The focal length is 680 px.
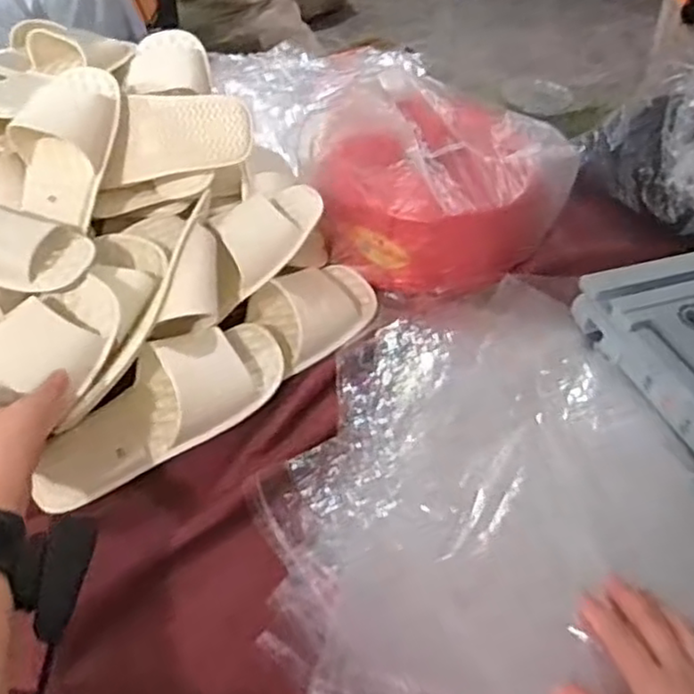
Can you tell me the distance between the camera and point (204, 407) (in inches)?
24.96

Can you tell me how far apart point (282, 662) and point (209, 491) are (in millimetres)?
152

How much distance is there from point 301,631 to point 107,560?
17.1 centimetres

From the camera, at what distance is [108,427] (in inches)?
25.85

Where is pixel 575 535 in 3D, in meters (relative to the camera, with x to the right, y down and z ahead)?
(0.187, 0.148, 0.596)

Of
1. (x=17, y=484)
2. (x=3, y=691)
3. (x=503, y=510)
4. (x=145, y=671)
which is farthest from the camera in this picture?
(x=503, y=510)

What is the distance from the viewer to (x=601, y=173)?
93.8 centimetres

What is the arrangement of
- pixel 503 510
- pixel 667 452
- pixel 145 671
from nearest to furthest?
pixel 145 671 → pixel 503 510 → pixel 667 452

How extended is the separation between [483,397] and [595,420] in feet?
0.348

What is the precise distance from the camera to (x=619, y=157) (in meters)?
0.935

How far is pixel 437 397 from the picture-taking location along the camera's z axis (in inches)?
26.29

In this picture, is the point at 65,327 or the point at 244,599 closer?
the point at 244,599

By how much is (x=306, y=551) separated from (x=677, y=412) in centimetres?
36.1

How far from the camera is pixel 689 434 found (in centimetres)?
65.1

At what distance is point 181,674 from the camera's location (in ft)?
1.758

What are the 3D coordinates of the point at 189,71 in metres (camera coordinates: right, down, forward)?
(-0.202, -0.352, 0.813)

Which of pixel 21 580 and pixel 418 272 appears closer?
pixel 21 580

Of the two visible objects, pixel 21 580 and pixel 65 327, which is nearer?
pixel 21 580

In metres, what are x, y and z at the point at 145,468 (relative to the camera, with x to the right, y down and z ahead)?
(-0.182, 0.104, 0.636)

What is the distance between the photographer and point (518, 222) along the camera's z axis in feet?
2.619

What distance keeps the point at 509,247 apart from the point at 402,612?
1.512ft

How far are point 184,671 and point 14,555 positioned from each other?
0.162m

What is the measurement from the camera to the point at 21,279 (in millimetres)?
638
